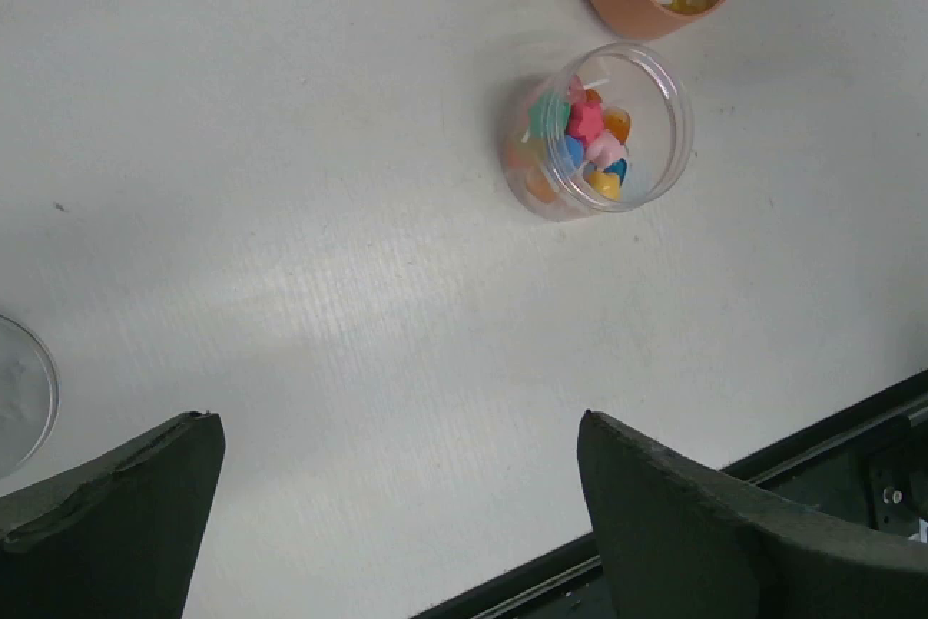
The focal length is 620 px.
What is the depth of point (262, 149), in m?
0.320
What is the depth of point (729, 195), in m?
0.415
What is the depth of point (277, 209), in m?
0.325
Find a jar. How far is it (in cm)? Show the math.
Pixel: (615, 78)
Opposite edges: (509, 181), (685, 93)
Span in pixels = √((685 - 509)² + (181 - 93)²) = 197 px
Physical span ≈ 10.1 cm
Distance = focal length × physical span / span in pixels = 620 × 10.1 / 197 = 31.8 cm
